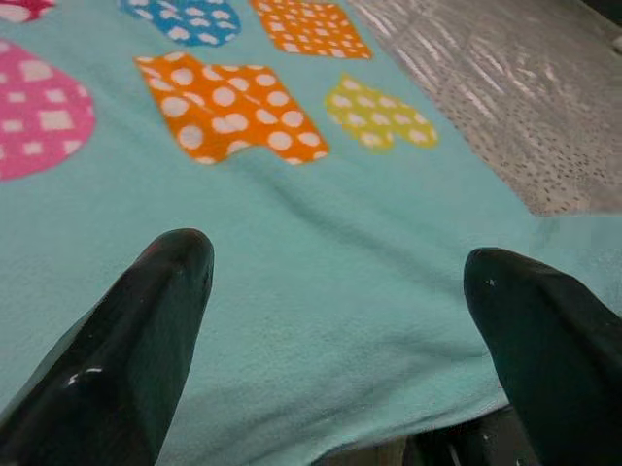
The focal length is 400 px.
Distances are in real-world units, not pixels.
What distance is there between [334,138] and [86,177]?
0.650ft

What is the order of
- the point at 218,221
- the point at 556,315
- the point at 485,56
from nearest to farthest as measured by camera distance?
the point at 556,315
the point at 218,221
the point at 485,56

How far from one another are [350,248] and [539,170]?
0.320 meters

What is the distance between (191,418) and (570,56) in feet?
3.347

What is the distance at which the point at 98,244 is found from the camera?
212 millimetres

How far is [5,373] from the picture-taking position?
162 mm

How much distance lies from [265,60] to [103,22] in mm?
146

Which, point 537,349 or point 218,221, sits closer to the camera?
point 537,349

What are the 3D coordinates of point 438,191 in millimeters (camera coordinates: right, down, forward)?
(107, -36, 350)

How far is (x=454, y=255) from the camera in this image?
11.78 inches

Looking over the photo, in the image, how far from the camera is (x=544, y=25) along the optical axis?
0.966m

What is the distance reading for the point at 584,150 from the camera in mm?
545

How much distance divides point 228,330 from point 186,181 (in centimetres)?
11.0

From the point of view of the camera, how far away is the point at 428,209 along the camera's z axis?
328mm

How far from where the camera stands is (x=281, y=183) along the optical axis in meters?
0.290

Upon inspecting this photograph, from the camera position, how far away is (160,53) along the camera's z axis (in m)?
0.344

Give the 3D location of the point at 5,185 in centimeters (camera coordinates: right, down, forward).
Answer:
(-17.2, -2.6, 21.6)

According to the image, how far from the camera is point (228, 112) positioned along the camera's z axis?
12.79 inches

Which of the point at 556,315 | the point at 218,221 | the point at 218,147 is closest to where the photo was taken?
the point at 556,315

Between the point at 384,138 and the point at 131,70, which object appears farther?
the point at 384,138

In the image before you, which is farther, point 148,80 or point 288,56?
point 288,56

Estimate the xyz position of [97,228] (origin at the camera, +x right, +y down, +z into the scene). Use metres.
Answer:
(-0.121, -0.002, 0.217)

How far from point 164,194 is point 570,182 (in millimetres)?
457
